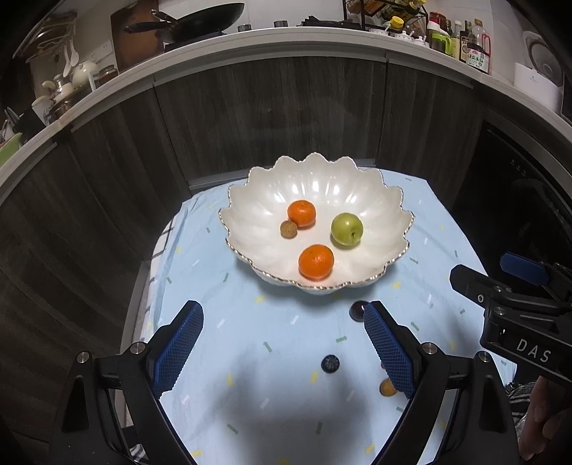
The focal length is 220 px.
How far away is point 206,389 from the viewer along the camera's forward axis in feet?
0.68

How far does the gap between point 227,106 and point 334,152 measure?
1.049 feet

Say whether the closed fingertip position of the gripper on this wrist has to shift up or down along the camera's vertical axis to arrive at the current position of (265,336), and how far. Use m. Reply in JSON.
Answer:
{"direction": "down", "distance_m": 0.079}

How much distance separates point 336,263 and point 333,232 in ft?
0.15

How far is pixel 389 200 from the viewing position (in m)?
0.33

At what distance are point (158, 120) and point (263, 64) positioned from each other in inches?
11.93

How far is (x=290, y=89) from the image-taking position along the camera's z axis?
43.6cm

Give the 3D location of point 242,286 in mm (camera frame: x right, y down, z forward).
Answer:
(-56, 60, 299)

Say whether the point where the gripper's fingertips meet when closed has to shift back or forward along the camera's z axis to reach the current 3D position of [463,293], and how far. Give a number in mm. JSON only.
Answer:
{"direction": "back", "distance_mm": 23}

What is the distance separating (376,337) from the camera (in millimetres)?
91

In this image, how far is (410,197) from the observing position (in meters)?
0.40

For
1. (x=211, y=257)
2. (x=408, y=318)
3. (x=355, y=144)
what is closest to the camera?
(x=408, y=318)

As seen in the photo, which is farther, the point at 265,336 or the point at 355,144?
the point at 355,144

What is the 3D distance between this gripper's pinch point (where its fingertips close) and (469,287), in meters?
0.12

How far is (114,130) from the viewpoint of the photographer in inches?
16.70

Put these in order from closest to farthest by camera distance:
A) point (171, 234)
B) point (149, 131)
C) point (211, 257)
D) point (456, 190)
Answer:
point (211, 257) → point (171, 234) → point (149, 131) → point (456, 190)

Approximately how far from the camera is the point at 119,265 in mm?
694

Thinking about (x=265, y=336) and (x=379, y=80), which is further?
(x=379, y=80)

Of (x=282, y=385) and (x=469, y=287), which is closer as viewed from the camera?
(x=469, y=287)

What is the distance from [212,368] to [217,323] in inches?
2.43

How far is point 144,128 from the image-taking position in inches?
17.67

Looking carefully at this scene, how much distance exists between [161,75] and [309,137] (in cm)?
42.8

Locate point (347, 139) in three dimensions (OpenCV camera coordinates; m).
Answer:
(0.181, -0.291, 0.551)

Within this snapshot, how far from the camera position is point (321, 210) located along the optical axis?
387 mm

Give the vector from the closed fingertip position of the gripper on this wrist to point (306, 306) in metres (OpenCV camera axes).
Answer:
(0.031, 0.047, 0.146)

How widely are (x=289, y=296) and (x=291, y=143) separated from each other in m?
0.43

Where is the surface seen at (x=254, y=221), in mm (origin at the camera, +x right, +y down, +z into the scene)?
(-48, -36, 360)
